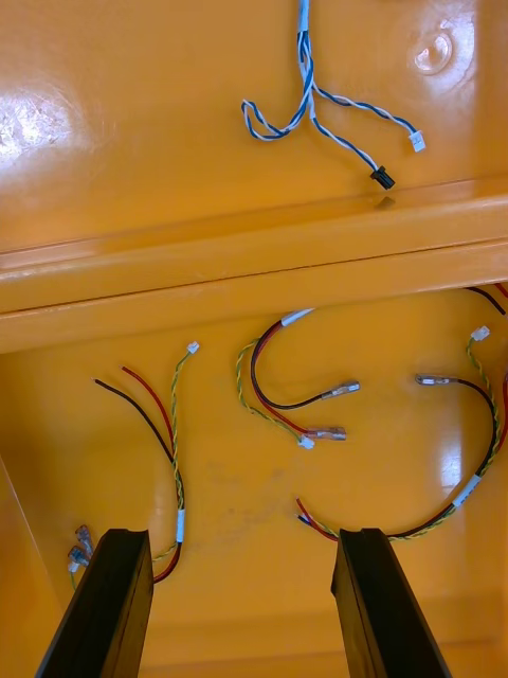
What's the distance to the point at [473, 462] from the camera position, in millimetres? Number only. 245
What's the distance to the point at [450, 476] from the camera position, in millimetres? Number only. 248
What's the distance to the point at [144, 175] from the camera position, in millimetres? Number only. 199
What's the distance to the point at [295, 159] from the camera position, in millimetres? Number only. 195
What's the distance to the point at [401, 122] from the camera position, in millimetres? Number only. 189
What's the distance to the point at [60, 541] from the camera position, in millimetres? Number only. 268
